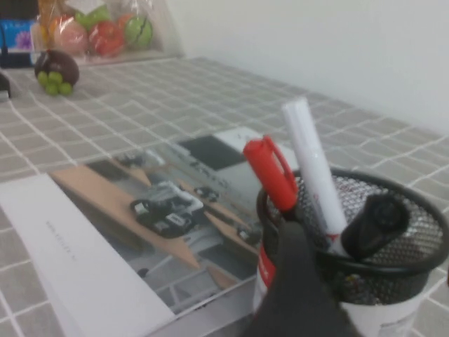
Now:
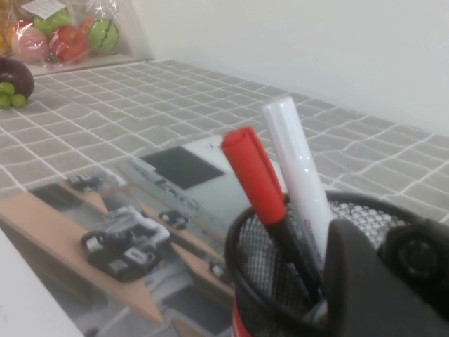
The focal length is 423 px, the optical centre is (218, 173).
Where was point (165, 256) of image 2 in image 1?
[199, 222]
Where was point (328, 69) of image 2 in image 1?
[350, 71]
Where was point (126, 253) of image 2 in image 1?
[167, 217]
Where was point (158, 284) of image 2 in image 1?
[194, 241]
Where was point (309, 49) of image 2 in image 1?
[332, 52]
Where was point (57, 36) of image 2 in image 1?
[96, 31]
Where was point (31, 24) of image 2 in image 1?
[72, 19]
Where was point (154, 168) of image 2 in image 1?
[189, 152]
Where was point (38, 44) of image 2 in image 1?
[78, 38]
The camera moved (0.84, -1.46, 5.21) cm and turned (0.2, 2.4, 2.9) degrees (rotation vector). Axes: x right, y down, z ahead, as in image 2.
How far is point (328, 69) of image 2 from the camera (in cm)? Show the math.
Match in image 1: (350, 71)
Lens distortion: small
Without the rotation = (350, 71) rotated by (-0.2, -2.4, -2.9) degrees = (326, 68)
Parallax in x = 326 − 328 = -2 px, too small to triangulate
Depth by eye ≈ 66.6 cm
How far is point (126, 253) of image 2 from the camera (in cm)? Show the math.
Match in image 1: (167, 217)
Lens distortion: small
Without the rotation = (167, 217) rotated by (-0.2, -2.4, -2.9) degrees = (151, 222)
Parallax in y = 222 − 253 = -31 px
Pixels from centre = 222 − 173 = 49 px
Depth = (focal length × move down − pixels from centre × move ahead) ÷ parallax = (423 × (-1.46) − 49 × 5.21) ÷ (-31) = (-617.58 − 255.29) ÷ (-31) = -872.87 ÷ (-31) = 28.2 cm
